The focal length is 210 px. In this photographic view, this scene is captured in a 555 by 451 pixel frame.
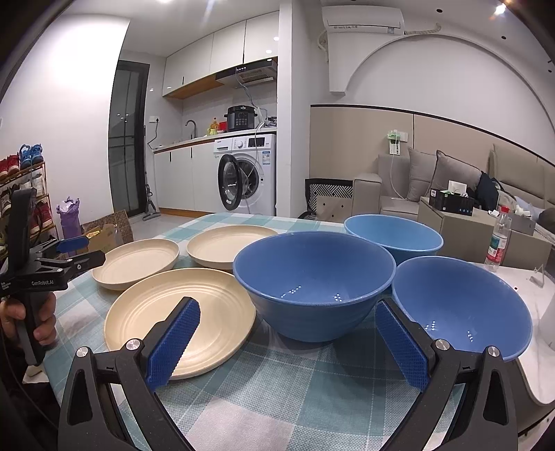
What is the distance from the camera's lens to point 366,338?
0.700 ft

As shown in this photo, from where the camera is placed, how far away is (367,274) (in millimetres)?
234

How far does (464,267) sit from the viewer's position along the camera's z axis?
0.638 ft

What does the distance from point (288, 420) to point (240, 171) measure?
1584 millimetres

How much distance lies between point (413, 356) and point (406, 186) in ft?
6.399

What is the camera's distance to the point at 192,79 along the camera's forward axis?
6.008 feet

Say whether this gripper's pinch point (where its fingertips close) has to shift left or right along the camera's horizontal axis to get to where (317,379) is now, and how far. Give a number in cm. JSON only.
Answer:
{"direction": "right", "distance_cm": 2.7}

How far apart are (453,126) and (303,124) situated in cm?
152.8

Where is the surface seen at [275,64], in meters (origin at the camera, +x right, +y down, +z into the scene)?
(-0.119, -1.752, 1.572)

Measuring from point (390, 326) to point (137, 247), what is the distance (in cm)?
51.1

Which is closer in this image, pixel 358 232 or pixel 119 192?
pixel 358 232

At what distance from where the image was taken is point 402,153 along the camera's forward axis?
5.484 ft

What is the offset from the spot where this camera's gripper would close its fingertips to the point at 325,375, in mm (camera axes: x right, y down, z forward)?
(36, 93, 42)

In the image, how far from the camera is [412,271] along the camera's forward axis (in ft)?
0.680

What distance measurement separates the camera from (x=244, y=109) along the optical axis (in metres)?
1.681

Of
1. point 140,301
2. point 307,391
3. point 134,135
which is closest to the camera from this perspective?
point 307,391

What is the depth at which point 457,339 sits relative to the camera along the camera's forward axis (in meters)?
0.165

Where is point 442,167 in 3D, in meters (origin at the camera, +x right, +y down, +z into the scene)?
(1.095, -0.515, 1.144)

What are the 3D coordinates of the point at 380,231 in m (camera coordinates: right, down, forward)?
(0.178, -0.016, 0.379)

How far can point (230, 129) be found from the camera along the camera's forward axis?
178.4 centimetres

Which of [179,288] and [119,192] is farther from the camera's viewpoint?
[119,192]

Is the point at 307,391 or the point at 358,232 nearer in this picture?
the point at 307,391

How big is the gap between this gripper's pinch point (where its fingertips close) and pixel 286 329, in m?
0.066

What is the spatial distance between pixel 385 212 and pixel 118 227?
2.109 m

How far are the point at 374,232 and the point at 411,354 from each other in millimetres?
339

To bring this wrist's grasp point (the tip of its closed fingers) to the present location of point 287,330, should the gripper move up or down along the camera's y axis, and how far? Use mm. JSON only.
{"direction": "down", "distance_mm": 46}

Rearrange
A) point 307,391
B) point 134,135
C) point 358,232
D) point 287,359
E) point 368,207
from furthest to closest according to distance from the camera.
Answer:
point 134,135
point 368,207
point 358,232
point 287,359
point 307,391
